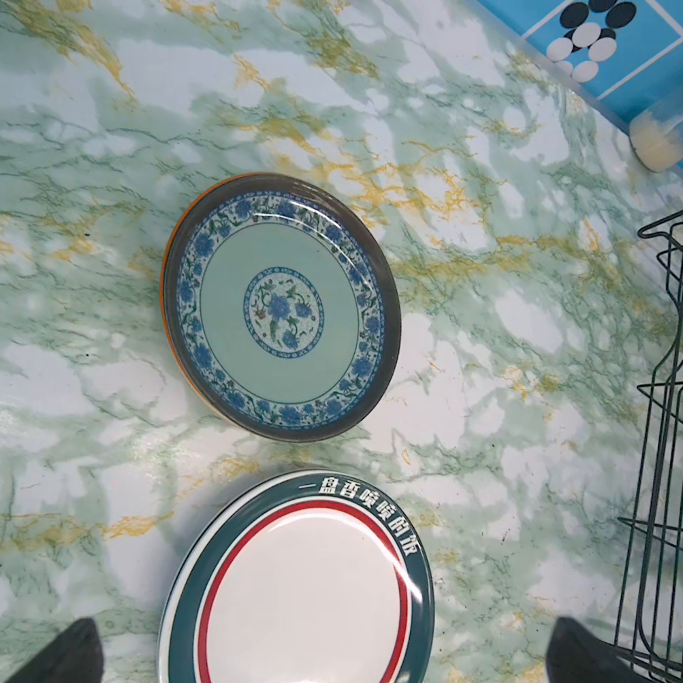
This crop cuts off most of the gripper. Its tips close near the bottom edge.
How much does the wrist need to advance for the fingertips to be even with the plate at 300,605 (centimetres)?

approximately 14.5 centimetres

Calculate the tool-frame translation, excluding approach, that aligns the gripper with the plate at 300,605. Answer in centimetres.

0.9 centimetres left, then 17.0 centimetres down

